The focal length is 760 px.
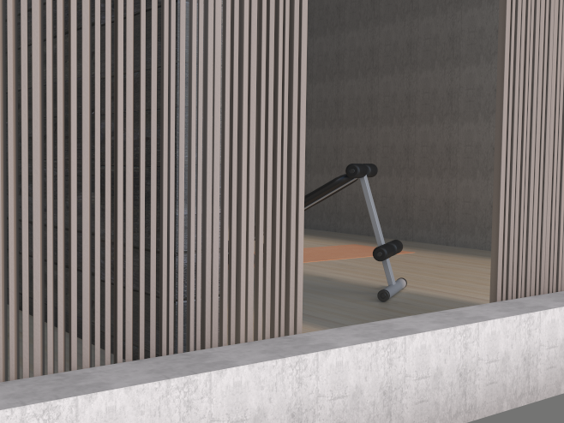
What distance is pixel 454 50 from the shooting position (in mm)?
6920

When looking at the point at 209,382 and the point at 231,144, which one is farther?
the point at 231,144

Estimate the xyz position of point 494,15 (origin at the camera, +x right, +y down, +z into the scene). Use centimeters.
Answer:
(181, -168, 659)

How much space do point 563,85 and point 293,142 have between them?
1.39m

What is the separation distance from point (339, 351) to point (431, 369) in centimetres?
39

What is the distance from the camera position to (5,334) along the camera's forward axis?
1.70 meters

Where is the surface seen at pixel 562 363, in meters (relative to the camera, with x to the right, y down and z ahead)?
(0.98, 0.53, 2.72)

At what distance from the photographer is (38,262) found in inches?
67.3

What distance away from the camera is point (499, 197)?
2793mm

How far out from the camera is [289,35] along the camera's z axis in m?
2.18

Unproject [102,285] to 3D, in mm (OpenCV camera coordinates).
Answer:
(-711, 294, 2980)

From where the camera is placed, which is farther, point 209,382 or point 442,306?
point 442,306

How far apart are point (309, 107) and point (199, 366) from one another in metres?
6.87

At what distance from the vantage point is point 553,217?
9.83 ft

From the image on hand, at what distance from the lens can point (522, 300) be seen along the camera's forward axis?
9.17 feet

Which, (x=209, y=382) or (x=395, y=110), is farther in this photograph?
(x=395, y=110)

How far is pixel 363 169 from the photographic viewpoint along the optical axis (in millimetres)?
4266

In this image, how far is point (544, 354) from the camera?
8.67ft

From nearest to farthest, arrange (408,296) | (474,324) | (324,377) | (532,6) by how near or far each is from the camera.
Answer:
1. (324,377)
2. (474,324)
3. (532,6)
4. (408,296)

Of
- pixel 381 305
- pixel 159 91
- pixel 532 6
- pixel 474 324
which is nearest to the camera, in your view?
pixel 474 324

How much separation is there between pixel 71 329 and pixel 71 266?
0.15 m

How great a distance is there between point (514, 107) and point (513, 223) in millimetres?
425

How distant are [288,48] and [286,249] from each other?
574 mm
